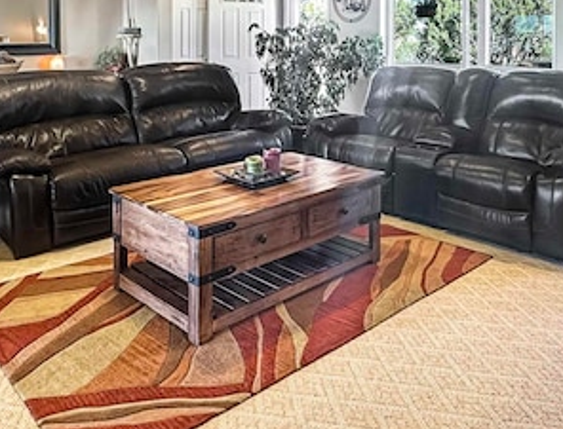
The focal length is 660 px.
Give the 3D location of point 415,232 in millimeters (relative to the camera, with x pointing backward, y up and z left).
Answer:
(-4380, -112, -895)

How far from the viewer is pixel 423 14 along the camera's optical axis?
647 centimetres

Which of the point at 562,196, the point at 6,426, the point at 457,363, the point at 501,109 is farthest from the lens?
the point at 501,109

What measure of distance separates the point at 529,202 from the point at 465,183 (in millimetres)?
444

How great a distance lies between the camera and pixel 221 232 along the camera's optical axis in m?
2.79

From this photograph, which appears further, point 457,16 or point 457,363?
point 457,16

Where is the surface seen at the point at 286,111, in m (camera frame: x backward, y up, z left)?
(-6.56, 1.06, -0.05)

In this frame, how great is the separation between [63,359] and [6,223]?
1.47m

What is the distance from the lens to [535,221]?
12.6ft

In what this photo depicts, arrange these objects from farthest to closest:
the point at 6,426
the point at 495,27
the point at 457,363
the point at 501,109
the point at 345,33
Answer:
the point at 345,33 > the point at 495,27 > the point at 501,109 > the point at 457,363 > the point at 6,426

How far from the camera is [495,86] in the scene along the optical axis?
4.83 metres

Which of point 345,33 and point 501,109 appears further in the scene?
point 345,33

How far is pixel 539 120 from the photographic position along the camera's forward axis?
14.9 ft

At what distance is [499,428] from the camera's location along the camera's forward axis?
227cm

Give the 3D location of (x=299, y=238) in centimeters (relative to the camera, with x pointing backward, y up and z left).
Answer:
(-325, -11, -9)

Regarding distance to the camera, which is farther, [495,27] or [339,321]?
[495,27]

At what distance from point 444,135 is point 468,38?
78.5 inches

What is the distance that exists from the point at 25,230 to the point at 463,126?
10.2 feet

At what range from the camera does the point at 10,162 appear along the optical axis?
12.5ft

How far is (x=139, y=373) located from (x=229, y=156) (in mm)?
2428

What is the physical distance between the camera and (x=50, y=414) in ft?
7.60

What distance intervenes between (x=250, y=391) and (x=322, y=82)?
4.57 metres

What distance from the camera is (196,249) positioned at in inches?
107
